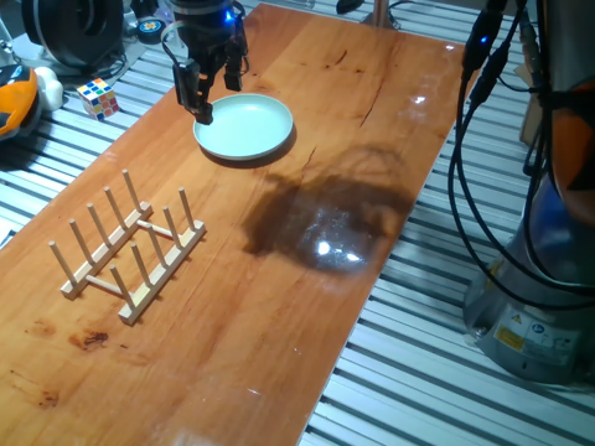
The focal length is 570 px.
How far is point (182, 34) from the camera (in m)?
0.719
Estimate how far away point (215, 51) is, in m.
0.755
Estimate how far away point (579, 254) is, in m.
0.546
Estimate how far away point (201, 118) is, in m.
0.787
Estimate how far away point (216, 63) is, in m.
0.752
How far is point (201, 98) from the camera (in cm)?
76.3
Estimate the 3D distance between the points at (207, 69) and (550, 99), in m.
0.434
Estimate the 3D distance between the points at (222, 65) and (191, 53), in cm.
6.0
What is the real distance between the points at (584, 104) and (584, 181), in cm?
6.6
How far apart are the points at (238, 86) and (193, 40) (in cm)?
14.3
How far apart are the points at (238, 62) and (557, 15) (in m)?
0.461
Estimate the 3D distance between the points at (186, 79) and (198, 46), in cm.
4.5
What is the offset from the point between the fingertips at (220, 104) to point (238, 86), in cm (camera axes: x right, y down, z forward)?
2.6, -3.1, 1.6
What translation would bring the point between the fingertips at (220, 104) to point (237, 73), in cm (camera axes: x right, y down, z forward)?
2.5, -4.5, 0.0
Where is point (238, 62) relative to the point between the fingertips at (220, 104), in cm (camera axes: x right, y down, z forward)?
2.9, -5.7, -1.6
